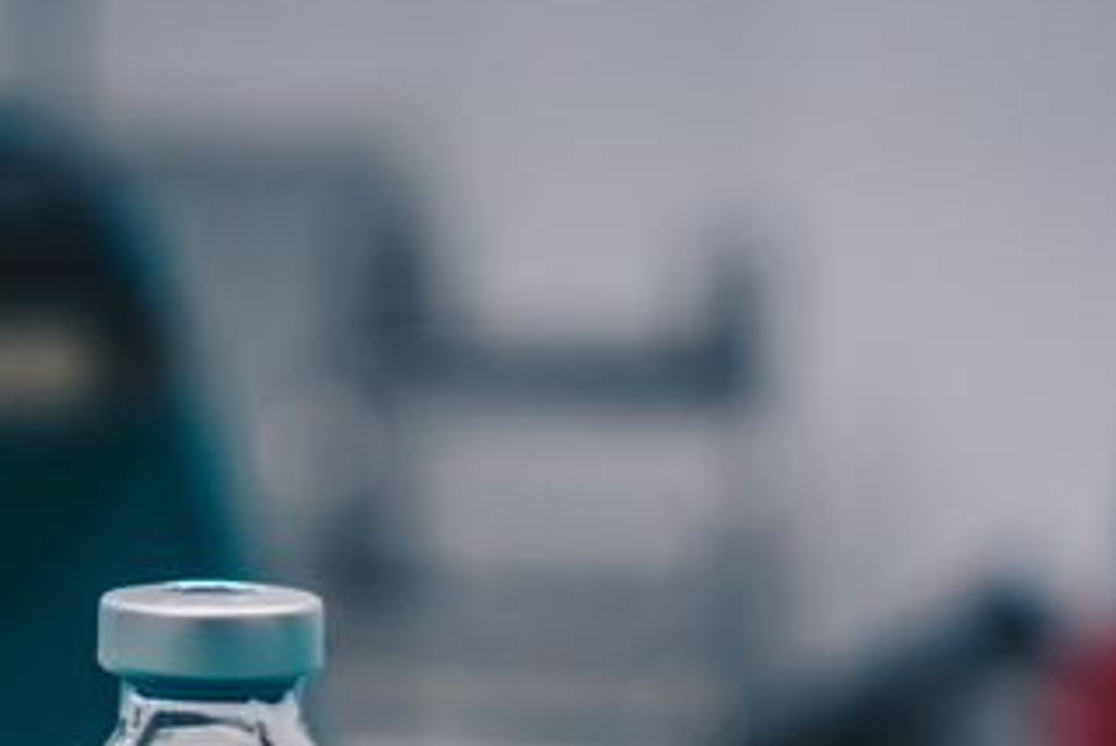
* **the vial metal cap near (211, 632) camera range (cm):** 32.2
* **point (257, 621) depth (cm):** 32.3
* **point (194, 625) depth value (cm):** 32.2
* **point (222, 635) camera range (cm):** 32.3
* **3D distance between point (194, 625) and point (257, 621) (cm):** 0.5
